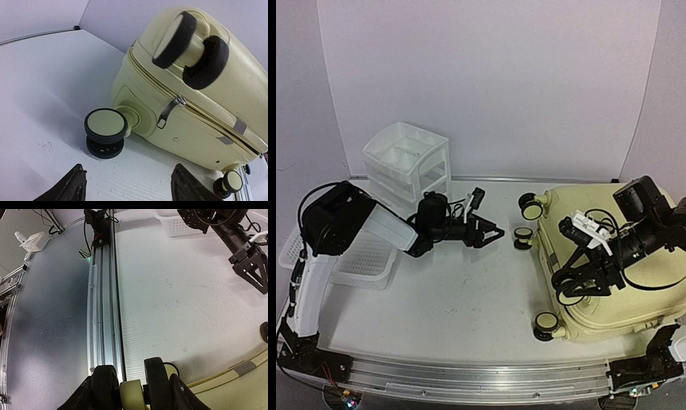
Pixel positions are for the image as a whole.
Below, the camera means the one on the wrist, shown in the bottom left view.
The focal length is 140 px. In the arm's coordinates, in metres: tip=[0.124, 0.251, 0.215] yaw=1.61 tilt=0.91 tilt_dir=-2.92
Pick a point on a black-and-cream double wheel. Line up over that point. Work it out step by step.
Black-and-cream double wheel: pixel (155, 378)
Spot straight below the gripper: (132, 381)
Gap right in the image ≈ 0.018 m
Gap up in the image ≈ 0.002 m
Image right, in the arm's axes = (cos(yaw), sin(yaw)) = (cos(1.61), sin(1.61)) = (-0.039, 0.999)
Image up, in the arm's axes = (-sin(yaw), cos(yaw)) = (-0.999, -0.039)
Move = gap right × image right + gap up × image up = 0.018 × (-0.039, 0.999) + 0.002 × (-0.999, -0.039) = (-0.003, 0.018) m
Target = tip + move = (0.124, 0.251) + (-0.003, 0.018) = (0.121, 0.269) m
Distance to move = √((-0.003)² + 0.018²) = 0.018 m
Lined up to begin with (within 0.02 m)? 0.018 < 0.02, so yes
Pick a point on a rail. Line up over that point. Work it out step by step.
Rail: pixel (102, 305)
Spot straight below the gripper: (132, 381)
Gap right in the image ≈ -0.131 m
Gap up in the image ≈ 0.185 m
Image right, in the arm's axes = (cos(yaw), sin(yaw)) = (cos(1.61), sin(1.61)) = (-0.039, 0.999)
Image up, in the arm's axes = (-sin(yaw), cos(yaw)) = (-0.999, -0.039)
Move = gap right × image right + gap up × image up = -0.131 × (-0.039, 0.999) + 0.185 × (-0.999, -0.039) = (-0.180, -0.138) m
Target = tip + move = (0.124, 0.251) + (-0.180, -0.138) = (-0.056, 0.113) m
Distance to move = √((-0.180)² + (-0.138)²) = 0.227 m
Lined up to begin with (within 0.02 m)? 0.227 ≥ 0.02, so no
